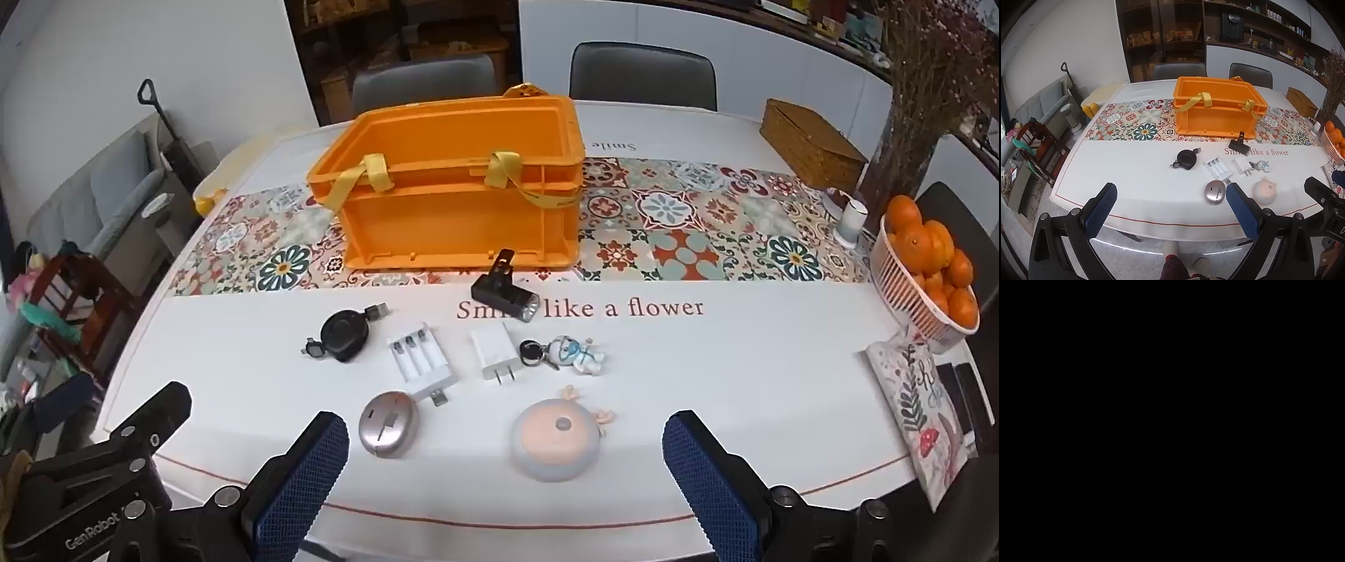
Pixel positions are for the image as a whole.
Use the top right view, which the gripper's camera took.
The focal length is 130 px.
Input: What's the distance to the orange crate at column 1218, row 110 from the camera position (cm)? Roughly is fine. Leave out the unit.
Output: 36
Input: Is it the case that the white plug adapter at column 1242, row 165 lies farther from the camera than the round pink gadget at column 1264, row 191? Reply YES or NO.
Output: YES
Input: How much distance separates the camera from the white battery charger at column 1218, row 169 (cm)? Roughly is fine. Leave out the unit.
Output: 34
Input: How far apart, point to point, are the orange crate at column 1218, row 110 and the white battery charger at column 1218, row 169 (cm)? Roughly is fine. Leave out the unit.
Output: 17
